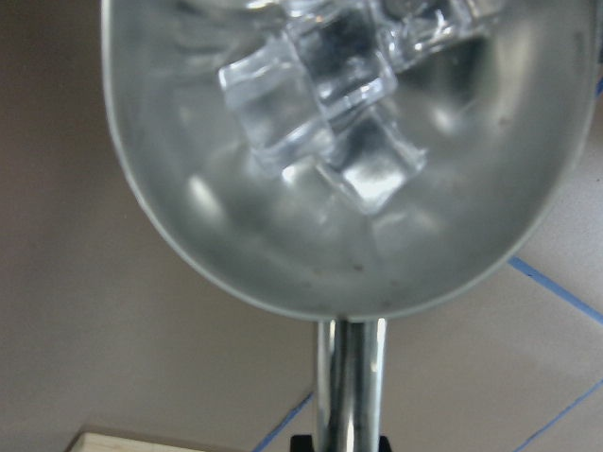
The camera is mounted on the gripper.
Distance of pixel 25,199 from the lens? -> 27.0 cm
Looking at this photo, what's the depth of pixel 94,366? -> 35.6 cm
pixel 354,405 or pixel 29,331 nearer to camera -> pixel 354,405
